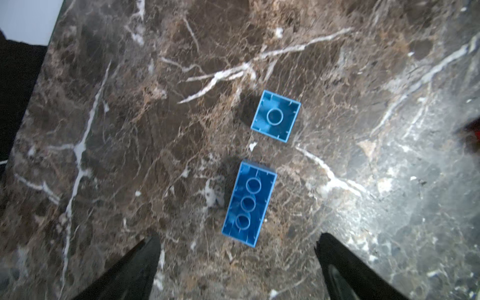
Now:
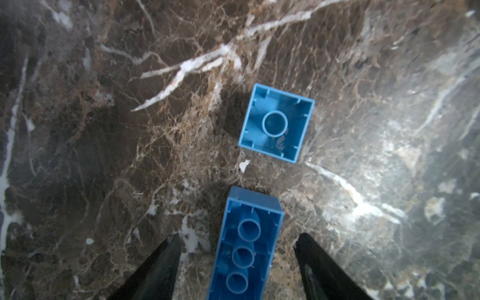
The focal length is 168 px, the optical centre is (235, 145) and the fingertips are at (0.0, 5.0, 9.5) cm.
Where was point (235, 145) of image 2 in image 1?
[247, 131]
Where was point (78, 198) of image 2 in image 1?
[133, 161]
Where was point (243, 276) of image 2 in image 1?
[247, 217]
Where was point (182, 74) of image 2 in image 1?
[215, 80]
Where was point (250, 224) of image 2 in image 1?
[254, 181]
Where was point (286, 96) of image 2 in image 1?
[283, 99]
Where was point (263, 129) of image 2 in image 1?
[267, 119]
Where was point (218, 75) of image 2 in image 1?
[239, 82]
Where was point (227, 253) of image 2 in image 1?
[236, 205]
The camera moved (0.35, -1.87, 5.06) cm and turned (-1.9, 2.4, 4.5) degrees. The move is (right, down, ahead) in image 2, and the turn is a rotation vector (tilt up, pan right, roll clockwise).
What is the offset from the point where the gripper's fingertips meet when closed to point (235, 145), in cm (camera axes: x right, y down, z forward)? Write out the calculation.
Same point in image 1: (247, 131)
Lens distortion: small
Without the rotation = (247, 131) rotated by (1.9, -2.4, -4.5) degrees = (239, 125)
Shift in y = 125 − 145 = -20 px
Pixels from centre = 125 − 145 = -20 px
Depth = (focal length × move down − pixels from centre × move ahead) / shift = (168 × (-1.87) − (-20) × 5.06) / (-20) = (-314.16 − (-101.2)) / (-20) = -212.96 / (-20) = 10.6 cm
Right of the camera = (x − centre x) × depth / focal length = (235 − 235) × 10.6 / 168 = 0.0 cm
Down from the camera = (y − centre y) × depth / focal length = (145 − 145) × 10.6 / 168 = 0.0 cm
Offset = (right, down, depth) − fingertips = (0.0, 0.0, 10.6) − (0.0, 5.0, 9.5) = (0.0, -5.0, 1.1) cm
Between the fingers? no
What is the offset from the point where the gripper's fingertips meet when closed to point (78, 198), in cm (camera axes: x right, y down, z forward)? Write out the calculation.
Same point in image 1: (133, 161)
Lens distortion: small
Without the rotation = (133, 161) rotated by (1.9, -2.4, -4.5) degrees = (125, 164)
Shift in x = 125 − 78 = 47 px
Pixels from centre = 125 − 235 = -110 px
Depth = (focal length × move right − pixels from centre × move ahead) / shift = (168 × 0.35 − (-110) × 5.06) / 47 = (58.8 − (-556.6)) / 47 = 615.4 / 47 = 13.1 cm
Right of the camera ≈ -12.3 cm
Down from the camera ≈ 3.9 cm
Offset = (right, down, depth) − fingertips = (-12.3, 3.9, 13.1) − (0.0, 5.0, 9.5) = (-12.3, -1.1, 3.6) cm
Between the fingers? no
